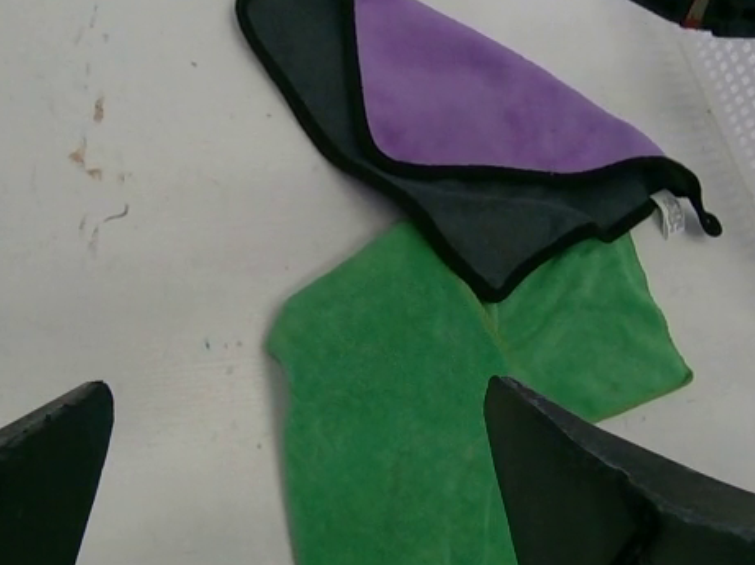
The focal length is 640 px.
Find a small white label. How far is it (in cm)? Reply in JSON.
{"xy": [672, 215], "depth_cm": 50.2}
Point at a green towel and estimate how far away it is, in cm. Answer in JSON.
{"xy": [387, 349], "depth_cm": 38.4}
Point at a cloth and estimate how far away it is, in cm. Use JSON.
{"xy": [497, 220], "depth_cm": 41.8}
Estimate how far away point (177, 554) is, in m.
0.323
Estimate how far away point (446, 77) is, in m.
0.451
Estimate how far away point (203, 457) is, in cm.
34.0
